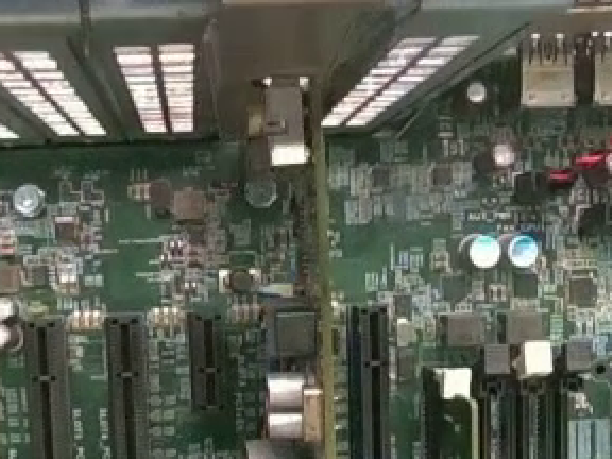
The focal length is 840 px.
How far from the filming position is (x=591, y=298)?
22.5cm

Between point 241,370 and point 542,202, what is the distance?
89mm

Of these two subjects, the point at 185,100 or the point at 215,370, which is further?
the point at 215,370

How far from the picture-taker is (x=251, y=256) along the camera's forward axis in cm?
21.4

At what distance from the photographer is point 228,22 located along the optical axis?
0.109 metres

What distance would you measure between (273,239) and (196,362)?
0.037m

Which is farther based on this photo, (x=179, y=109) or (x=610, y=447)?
(x=610, y=447)

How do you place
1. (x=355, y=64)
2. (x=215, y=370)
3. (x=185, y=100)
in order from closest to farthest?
(x=355, y=64)
(x=185, y=100)
(x=215, y=370)

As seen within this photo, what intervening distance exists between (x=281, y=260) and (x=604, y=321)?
0.087 meters

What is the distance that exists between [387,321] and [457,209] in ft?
0.116

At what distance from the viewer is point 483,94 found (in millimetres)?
210

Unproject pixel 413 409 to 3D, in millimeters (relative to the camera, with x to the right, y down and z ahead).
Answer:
(28, 47, 217)

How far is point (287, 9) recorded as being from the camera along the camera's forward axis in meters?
0.107

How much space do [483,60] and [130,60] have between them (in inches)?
2.27

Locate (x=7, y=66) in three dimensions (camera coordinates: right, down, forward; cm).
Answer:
(-4.5, -2.4, 12.5)

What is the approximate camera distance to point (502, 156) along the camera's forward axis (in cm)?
21.0

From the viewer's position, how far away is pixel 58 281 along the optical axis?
20.7cm

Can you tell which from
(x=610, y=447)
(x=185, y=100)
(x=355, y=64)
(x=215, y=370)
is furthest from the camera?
(x=610, y=447)

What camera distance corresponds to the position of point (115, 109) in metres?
0.167

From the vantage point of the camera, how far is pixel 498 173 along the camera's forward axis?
222 millimetres

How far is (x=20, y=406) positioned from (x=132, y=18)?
130 millimetres

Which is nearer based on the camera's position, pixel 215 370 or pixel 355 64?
pixel 355 64

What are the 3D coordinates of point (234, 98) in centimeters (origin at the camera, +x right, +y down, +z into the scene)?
(-1.3, -2.3, 15.0)
